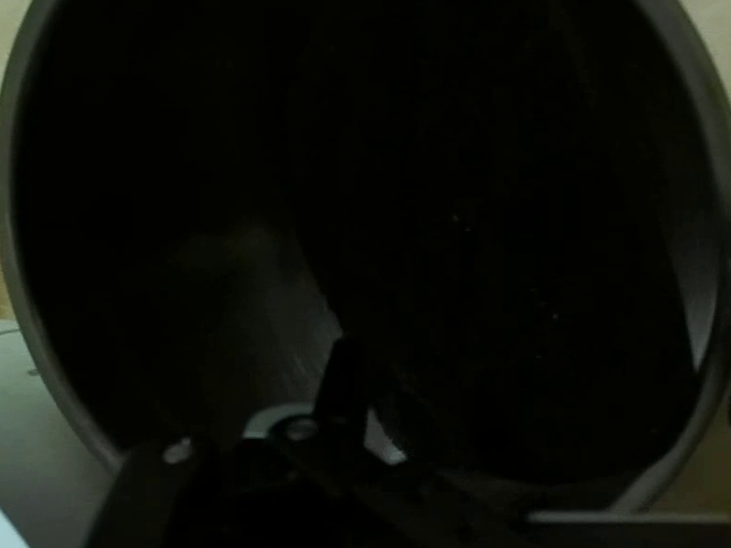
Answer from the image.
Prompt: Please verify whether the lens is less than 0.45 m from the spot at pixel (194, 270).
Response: Yes.

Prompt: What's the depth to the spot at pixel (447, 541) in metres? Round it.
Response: 0.08

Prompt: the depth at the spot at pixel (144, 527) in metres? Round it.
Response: 0.09

